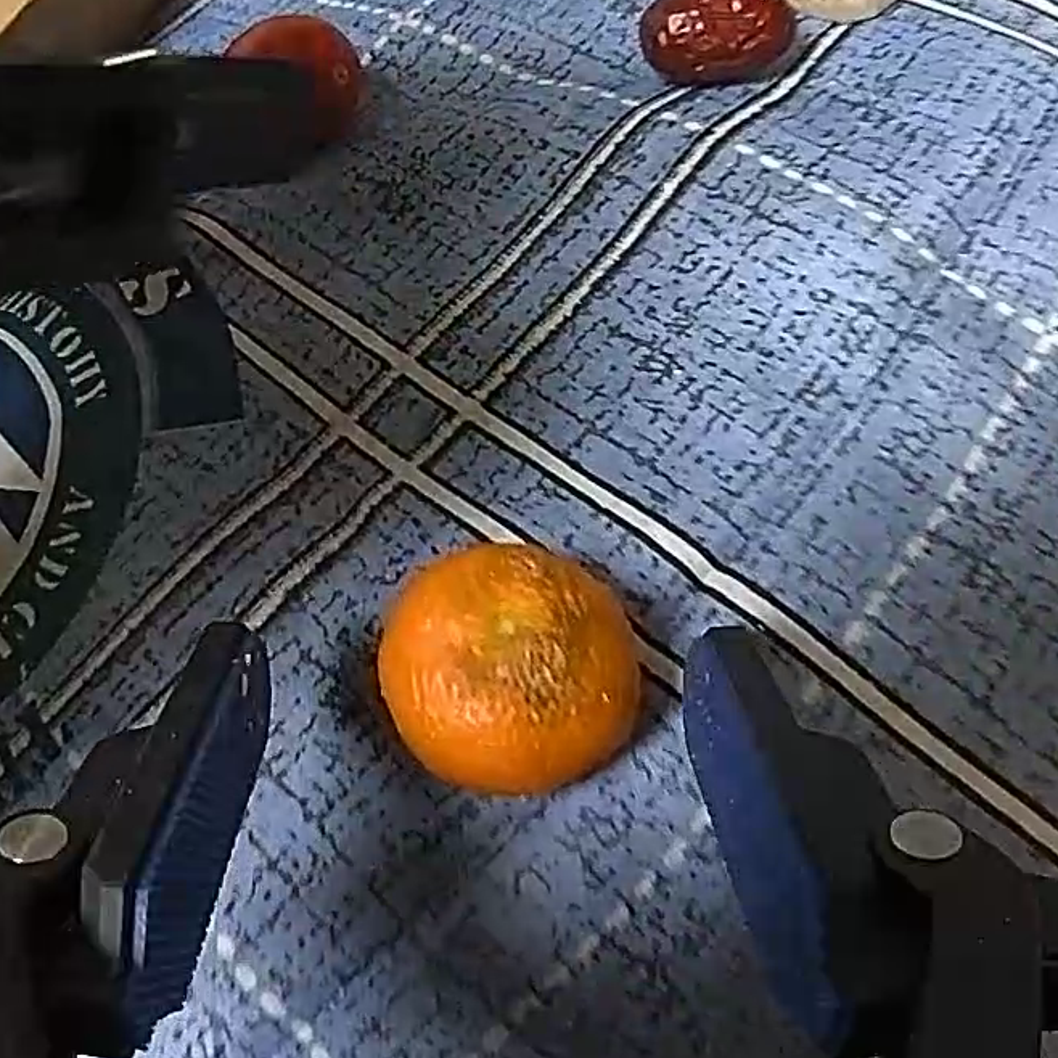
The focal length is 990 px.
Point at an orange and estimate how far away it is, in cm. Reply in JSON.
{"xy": [505, 688], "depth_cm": 11.1}
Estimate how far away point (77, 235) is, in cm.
7.9
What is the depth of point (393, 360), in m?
0.171
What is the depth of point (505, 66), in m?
0.209
